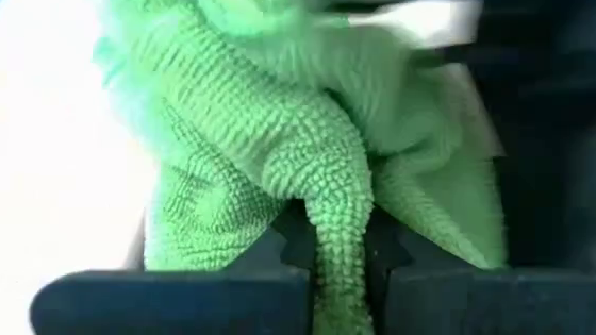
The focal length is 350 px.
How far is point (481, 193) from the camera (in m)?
0.11
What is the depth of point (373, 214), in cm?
8.3
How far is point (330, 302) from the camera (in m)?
0.08
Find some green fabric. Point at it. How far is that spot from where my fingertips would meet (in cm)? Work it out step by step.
Where the fingertips would meet: pixel (330, 202), depth ≈ 10.9 cm
Green fabric: pixel (274, 99), depth ≈ 8.9 cm
Forward = object depth - fingertip depth = 8.9 - 10.9 = -2.0 cm
Right of the fingertips ≈ -1.6 cm
Down from the fingertips ≈ -3.0 cm
Straight-line distance = sqrt(forward^2 + right^2 + down^2) = sqrt((-2.0)^2 + (-1.6)^2 + (-3.0)^2) = 3.9 cm
